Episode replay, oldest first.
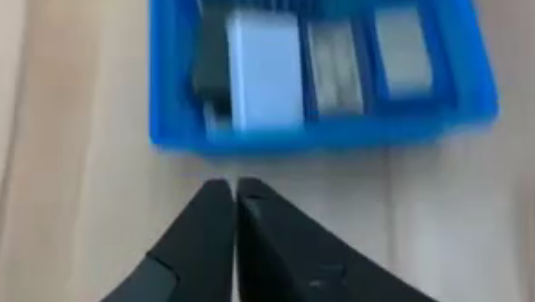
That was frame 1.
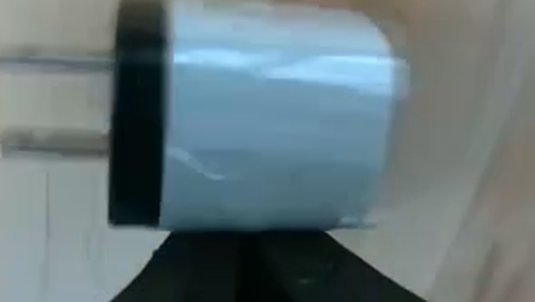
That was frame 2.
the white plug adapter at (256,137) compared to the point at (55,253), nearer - The white plug adapter at (256,137).
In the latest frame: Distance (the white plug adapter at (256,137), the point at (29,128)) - 0.04 m.
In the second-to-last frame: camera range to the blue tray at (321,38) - 0.32 m.
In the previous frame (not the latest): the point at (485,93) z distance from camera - 0.28 m.
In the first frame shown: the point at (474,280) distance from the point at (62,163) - 0.22 m.
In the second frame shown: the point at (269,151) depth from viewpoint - 0.08 m.
